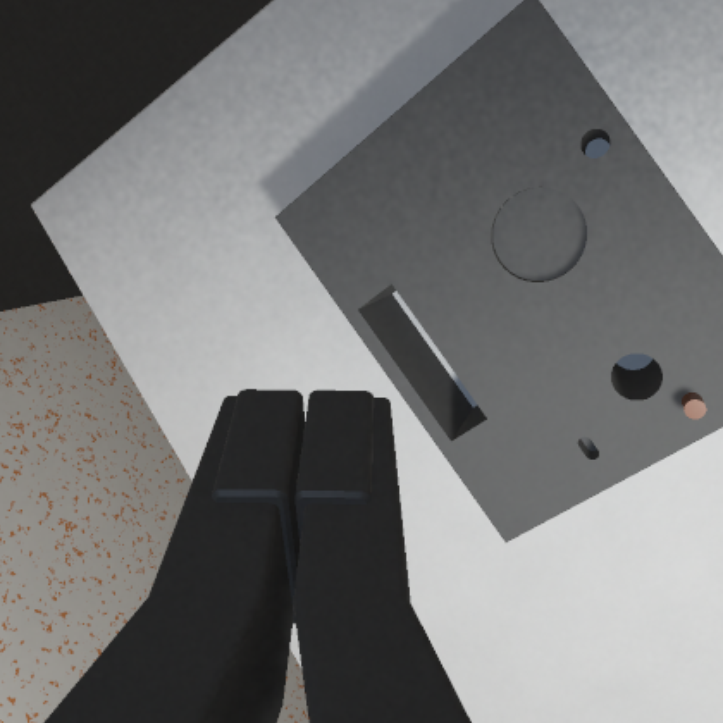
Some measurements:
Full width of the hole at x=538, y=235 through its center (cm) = 4.5 cm
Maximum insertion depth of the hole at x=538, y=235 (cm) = 0.6 cm
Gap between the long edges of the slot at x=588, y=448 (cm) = 0.7 cm
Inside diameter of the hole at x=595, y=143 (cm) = 1.3 cm
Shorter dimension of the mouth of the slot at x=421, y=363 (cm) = 2.3 cm
